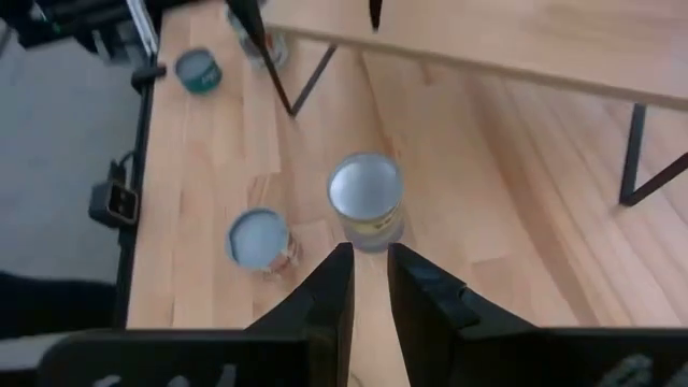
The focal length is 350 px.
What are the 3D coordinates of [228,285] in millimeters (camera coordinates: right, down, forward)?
(-125, 99, 385)

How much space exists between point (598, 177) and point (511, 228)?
112 millimetres

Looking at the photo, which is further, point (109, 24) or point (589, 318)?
point (109, 24)

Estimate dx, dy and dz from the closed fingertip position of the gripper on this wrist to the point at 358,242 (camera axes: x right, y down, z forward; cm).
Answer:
(0.7, 2.9, 24.4)

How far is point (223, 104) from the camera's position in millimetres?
512

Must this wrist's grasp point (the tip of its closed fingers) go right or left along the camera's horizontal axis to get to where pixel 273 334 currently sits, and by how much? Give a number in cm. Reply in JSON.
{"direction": "left", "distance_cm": 1.7}

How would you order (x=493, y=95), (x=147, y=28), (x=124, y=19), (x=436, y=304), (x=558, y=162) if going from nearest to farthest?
(x=436, y=304) < (x=558, y=162) < (x=493, y=95) < (x=147, y=28) < (x=124, y=19)

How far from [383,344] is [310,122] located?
0.290 meters

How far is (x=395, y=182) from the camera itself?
29.9cm

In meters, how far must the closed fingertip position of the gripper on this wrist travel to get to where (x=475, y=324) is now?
0.052

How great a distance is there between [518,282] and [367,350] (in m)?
0.161

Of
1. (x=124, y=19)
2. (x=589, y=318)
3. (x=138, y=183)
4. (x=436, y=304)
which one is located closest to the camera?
(x=436, y=304)

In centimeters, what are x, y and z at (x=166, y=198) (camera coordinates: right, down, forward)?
(-22.9, 0.3, 45.3)

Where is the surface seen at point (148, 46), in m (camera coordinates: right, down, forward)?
(-0.329, -0.255, 0.590)

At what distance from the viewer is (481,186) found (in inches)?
15.22

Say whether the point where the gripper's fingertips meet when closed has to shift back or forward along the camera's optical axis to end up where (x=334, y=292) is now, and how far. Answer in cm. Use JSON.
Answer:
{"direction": "back", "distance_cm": 3.8}

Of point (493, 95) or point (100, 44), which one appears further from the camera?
point (100, 44)

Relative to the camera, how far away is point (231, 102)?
511 mm

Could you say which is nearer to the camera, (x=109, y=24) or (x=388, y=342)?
(x=388, y=342)

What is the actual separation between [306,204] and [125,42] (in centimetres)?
54.0

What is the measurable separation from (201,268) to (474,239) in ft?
0.998

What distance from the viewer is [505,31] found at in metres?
0.289

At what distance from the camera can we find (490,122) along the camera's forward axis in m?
0.422

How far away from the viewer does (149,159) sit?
0.489 m

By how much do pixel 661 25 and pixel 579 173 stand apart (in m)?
0.153

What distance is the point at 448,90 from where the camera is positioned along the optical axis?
17.87 inches

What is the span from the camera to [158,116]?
1.722 ft
